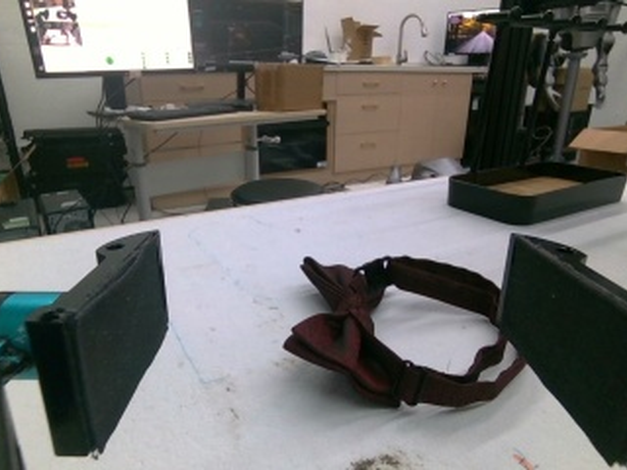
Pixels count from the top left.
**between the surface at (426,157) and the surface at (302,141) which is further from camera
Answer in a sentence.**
Comparing the surface at (302,141) and the surface at (426,157), the more distant object is the surface at (426,157).

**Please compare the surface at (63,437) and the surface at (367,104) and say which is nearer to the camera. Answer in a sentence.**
In this photo, of the surface at (63,437) and the surface at (367,104), the one closer to the camera is the surface at (63,437).

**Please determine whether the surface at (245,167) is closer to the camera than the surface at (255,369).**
Nope

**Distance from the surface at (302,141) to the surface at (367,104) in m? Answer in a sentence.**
The estimated distance from the surface at (302,141) to the surface at (367,104) is 0.53 metres.

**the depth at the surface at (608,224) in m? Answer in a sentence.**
The distance between the lens and the surface at (608,224) is 0.42 metres.

